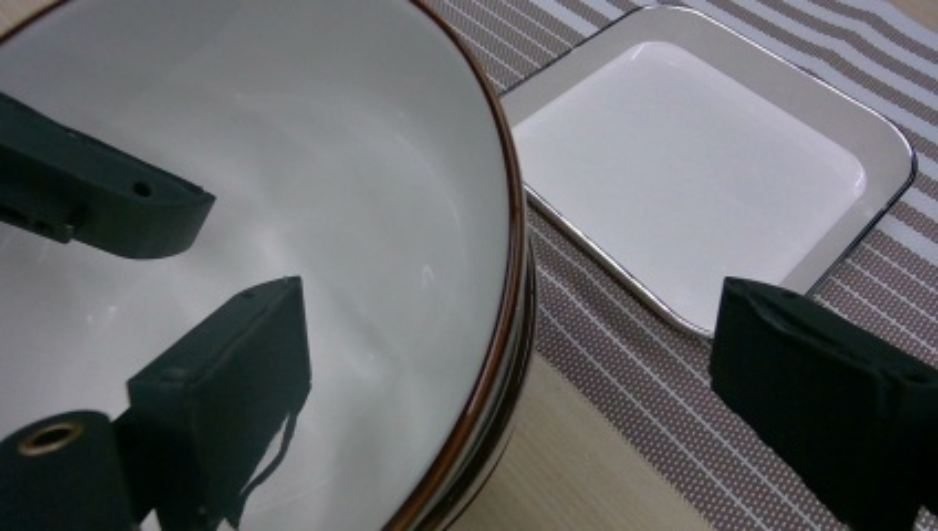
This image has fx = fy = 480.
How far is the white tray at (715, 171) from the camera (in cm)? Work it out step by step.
Actual size: about 15.2 cm
Edge pixels: (577, 46), (829, 266)
Size in the image = sqrt((829 - 577)^2 + (266 - 46)^2) = 335 px
Distance from the camera = focal length * actual size / size in the image = 480 * 15.2 / 335 = 21.8 cm
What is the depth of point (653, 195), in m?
0.220
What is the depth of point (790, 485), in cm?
16.5
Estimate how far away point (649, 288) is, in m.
0.198
